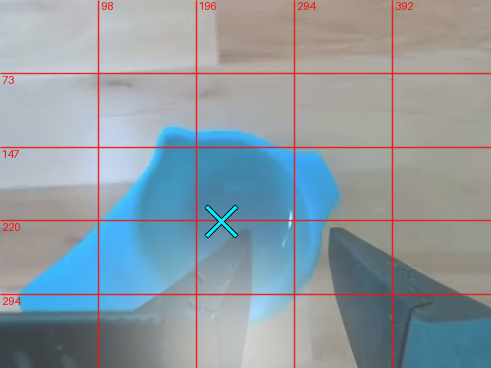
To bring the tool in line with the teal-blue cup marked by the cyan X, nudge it left.
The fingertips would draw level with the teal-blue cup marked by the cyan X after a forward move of 21 mm.
